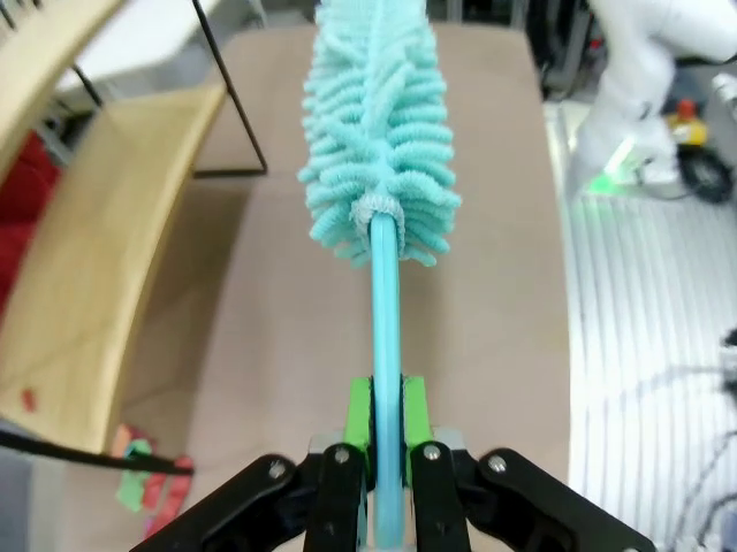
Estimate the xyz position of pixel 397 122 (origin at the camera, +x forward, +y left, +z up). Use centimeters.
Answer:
(17.7, -1.0, 7.2)

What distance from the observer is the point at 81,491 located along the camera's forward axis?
387 millimetres

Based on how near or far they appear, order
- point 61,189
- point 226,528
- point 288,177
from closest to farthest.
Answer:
point 226,528 < point 61,189 < point 288,177

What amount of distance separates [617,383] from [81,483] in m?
0.743

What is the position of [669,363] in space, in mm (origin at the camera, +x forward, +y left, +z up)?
(522, -454, -123)

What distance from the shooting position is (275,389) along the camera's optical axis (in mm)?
429

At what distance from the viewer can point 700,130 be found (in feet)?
1.995

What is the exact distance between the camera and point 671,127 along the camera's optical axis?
63.3 centimetres

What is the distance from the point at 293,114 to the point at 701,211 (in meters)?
0.775

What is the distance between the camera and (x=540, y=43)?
169.9cm

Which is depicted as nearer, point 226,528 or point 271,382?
point 226,528

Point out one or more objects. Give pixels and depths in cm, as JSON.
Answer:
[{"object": "shelf", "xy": [85, 288], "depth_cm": 32.0}, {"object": "duster", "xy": [378, 137], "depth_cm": 17.3}, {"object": "tan table", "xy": [507, 253], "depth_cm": 47.3}]

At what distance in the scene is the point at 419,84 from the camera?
181 mm

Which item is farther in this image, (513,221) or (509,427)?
(513,221)

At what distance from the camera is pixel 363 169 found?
0.168 m

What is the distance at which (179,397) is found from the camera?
1.423ft

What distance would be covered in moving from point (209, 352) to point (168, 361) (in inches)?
2.23

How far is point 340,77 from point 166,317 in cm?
40.8
